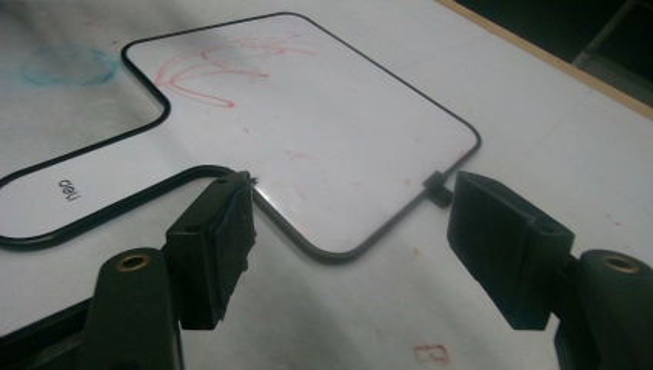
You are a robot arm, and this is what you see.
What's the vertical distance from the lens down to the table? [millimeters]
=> 132
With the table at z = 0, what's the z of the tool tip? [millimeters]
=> 45
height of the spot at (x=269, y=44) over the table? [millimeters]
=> 0
